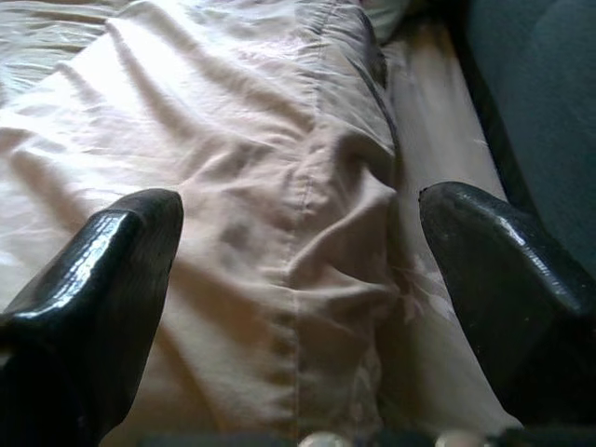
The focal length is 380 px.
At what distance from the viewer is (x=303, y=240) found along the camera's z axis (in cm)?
18.9

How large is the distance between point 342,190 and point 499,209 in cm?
15.0

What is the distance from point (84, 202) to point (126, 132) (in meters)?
0.10

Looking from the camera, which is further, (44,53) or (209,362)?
(44,53)

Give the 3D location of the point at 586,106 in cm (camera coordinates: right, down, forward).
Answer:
(23.5, -9.1, 30.3)

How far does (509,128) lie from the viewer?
43.7 cm

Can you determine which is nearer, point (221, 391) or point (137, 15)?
point (221, 391)

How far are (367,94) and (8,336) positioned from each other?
13.16 inches

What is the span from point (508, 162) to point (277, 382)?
1.336 feet

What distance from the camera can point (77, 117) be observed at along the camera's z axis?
31.2 centimetres

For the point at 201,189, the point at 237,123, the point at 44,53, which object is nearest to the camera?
the point at 201,189

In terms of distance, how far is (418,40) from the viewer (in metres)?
0.69

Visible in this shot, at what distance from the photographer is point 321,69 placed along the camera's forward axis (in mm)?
337

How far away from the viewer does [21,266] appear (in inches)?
7.71

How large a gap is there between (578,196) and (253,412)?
309 millimetres

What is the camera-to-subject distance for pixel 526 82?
0.41 meters

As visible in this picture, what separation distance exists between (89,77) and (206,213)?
0.28 meters

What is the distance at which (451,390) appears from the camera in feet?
0.88

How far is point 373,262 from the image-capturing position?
21.3 centimetres

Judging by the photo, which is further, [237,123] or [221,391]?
[237,123]

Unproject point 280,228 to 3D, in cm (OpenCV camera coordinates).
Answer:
(-1.0, 0.6, 19.0)

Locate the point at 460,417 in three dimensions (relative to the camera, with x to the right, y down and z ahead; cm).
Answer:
(11.2, 14.0, 25.7)

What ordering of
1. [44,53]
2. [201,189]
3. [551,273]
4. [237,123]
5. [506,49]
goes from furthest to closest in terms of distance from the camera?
1. [44,53]
2. [506,49]
3. [237,123]
4. [201,189]
5. [551,273]
